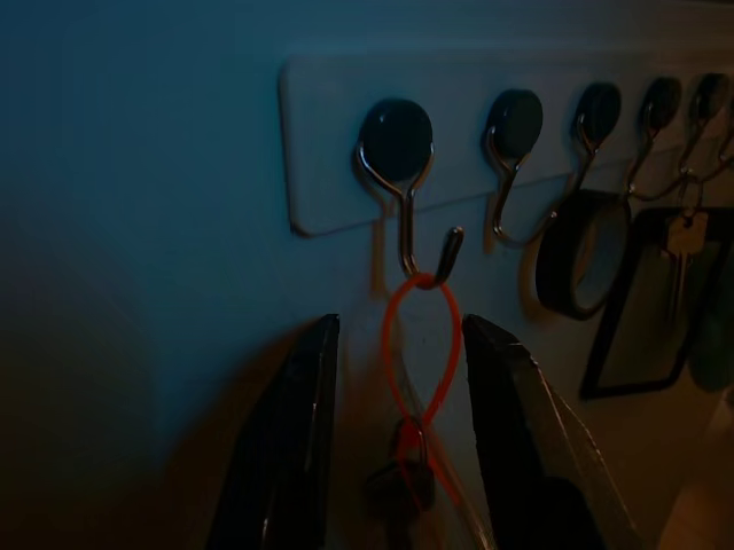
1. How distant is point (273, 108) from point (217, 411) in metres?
0.073 m
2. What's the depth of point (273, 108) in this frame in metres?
0.094 m
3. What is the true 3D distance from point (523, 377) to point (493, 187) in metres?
0.075 m
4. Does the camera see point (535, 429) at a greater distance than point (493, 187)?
no
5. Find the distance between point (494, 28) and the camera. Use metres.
0.120 m
